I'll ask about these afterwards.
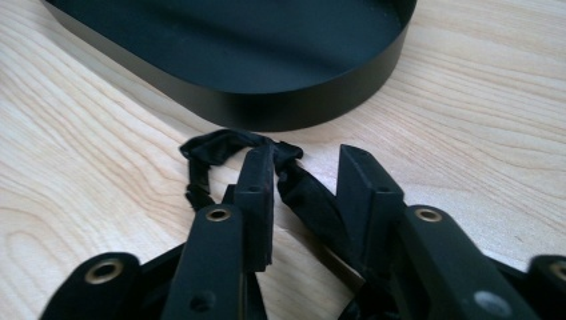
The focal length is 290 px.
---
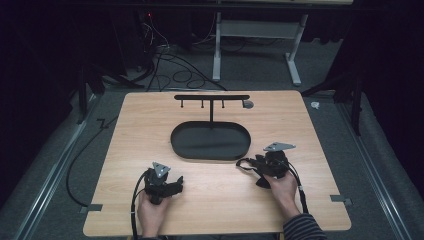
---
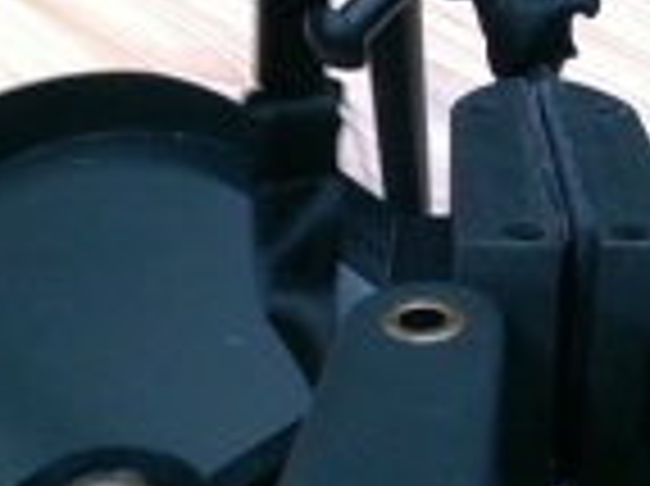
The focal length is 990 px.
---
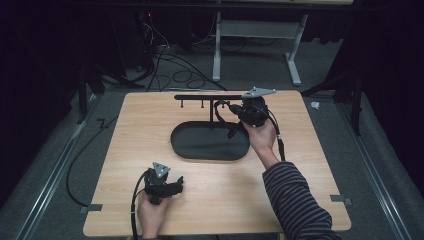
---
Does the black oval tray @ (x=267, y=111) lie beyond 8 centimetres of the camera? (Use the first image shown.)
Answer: yes
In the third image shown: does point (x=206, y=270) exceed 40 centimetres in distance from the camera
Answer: no
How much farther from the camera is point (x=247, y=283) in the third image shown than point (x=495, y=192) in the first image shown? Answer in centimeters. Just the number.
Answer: 18.7
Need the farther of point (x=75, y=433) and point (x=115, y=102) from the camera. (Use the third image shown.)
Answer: point (x=115, y=102)
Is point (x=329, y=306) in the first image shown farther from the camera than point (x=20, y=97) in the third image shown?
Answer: no
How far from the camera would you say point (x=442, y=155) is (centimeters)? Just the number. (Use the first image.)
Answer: 13.4
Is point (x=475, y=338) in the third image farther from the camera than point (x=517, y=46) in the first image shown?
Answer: no
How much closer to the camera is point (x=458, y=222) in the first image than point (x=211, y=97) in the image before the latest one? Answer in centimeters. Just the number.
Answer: 20.0
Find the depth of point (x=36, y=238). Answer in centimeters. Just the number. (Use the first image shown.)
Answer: 13.5
